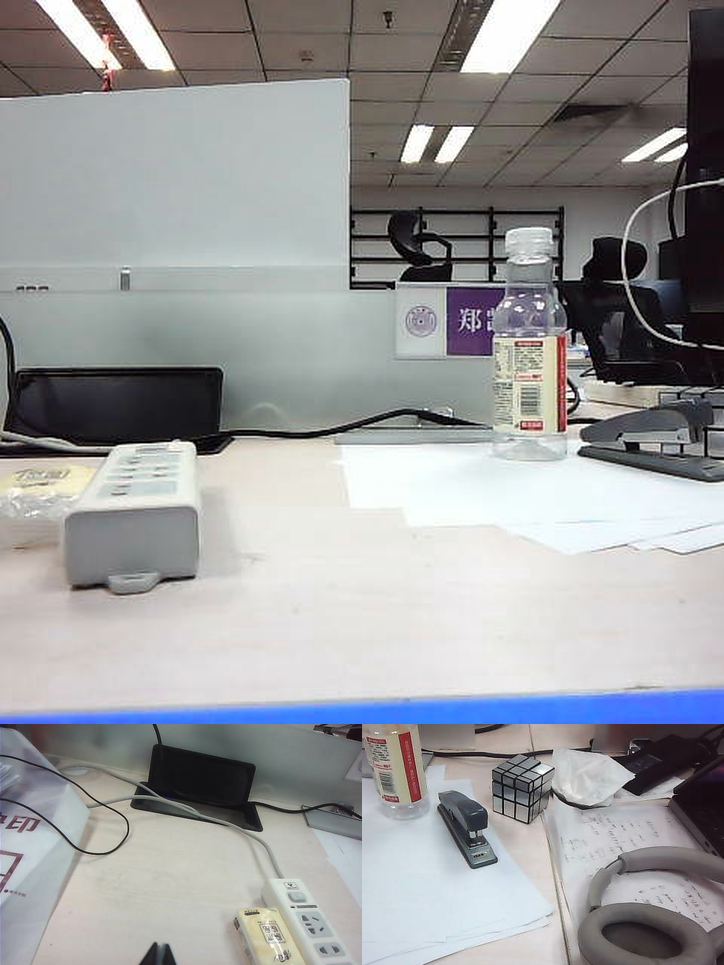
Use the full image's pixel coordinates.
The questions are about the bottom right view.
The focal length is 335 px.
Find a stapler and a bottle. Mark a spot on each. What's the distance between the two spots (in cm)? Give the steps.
Stapler: at (465, 827), depth ~ 37.5 cm
Bottle: at (396, 764), depth ~ 38.5 cm
Difference in the image plane ~ 10.9 cm
Depth difference = 38.5 - 37.5 = 1.0 cm
Distance = sqrt(difference in the image plane**2 + depth difference**2) = sqrt(10.9**2 + 1.0**2) = 10.9 cm
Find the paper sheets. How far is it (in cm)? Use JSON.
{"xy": [376, 904], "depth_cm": 33.6}
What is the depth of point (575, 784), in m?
0.46
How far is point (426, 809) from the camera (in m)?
0.45
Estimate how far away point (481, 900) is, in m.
0.34
